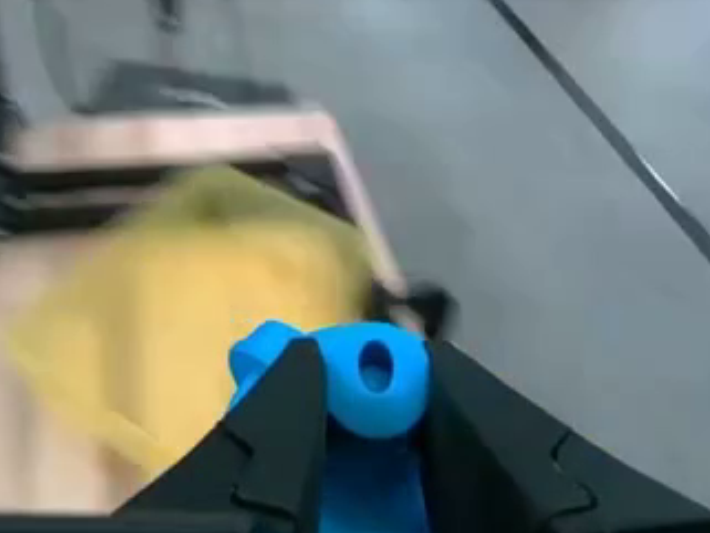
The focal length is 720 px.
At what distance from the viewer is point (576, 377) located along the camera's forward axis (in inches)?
69.49

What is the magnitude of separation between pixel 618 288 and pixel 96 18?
6.668 feet

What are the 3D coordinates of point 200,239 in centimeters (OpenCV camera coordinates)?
(-14.8, -2.5, 67.3)

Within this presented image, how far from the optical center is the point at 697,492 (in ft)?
5.213

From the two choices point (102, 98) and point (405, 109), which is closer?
point (102, 98)

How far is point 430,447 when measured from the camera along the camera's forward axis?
0.304ft

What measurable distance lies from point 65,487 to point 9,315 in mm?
170

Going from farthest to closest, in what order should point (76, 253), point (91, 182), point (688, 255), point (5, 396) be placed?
point (688, 255), point (91, 182), point (76, 253), point (5, 396)

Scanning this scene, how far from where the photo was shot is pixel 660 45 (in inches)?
121.98

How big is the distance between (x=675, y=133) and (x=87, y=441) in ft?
8.376

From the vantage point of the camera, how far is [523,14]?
10.292ft

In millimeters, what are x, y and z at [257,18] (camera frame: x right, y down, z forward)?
(-387, -975, 2785)

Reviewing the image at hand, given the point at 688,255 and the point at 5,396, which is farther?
the point at 688,255

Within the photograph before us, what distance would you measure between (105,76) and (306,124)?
168.3 centimetres

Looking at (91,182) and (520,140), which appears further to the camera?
(520,140)

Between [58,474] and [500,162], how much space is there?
79.72 inches

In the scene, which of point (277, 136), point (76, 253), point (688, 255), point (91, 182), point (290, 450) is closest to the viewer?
point (290, 450)

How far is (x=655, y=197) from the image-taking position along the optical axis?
2.324 metres

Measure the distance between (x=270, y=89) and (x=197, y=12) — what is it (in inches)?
23.64

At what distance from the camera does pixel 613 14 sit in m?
3.254

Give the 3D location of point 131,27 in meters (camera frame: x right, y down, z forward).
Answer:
(-0.829, -0.884, 2.583)

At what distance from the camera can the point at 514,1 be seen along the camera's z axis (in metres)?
3.215

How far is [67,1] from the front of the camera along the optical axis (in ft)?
8.694
